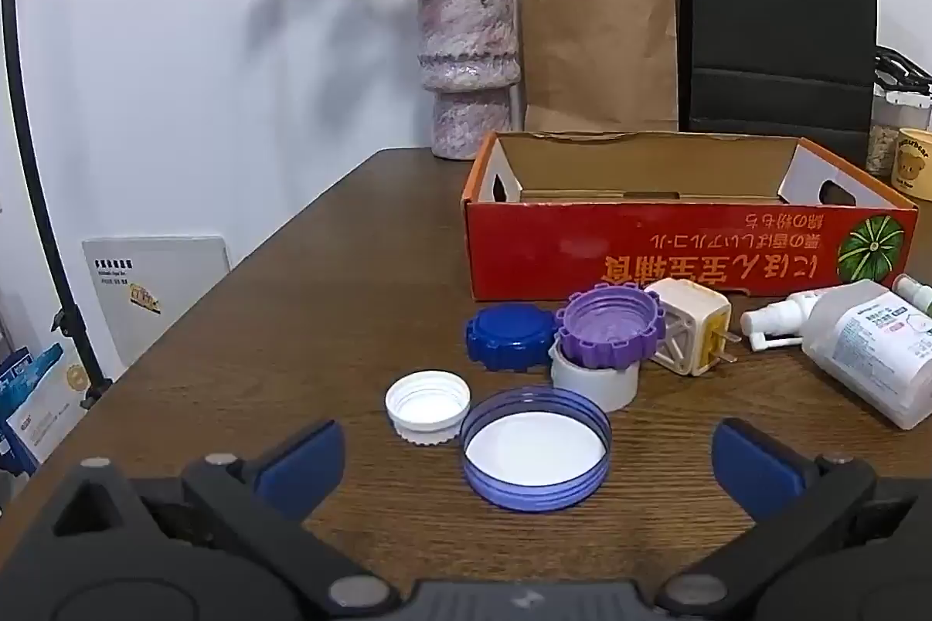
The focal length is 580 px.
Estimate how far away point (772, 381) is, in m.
0.307
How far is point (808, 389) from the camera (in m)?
0.298
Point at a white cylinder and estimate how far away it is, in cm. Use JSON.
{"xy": [597, 381], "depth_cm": 28.2}
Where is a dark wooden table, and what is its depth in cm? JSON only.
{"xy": [319, 262], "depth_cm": 47.2}
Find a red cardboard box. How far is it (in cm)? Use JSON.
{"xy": [682, 250], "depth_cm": 37.8}
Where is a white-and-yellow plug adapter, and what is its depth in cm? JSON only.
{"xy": [694, 335], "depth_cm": 30.1}
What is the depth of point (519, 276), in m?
0.389
